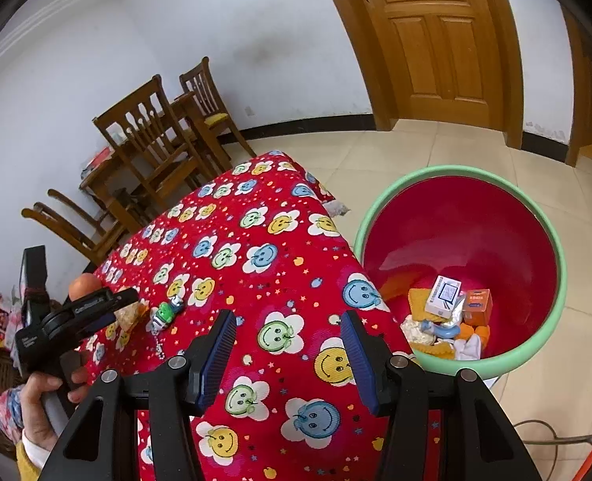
Answer this for the image: the point at (113, 341) closer to the camera than the point at (336, 273)?
Answer:
No
Say the depth of the point at (346, 66). Use meters.
Answer:
1.22
Depth reading at the point at (420, 322) in meters?
Answer:
0.35
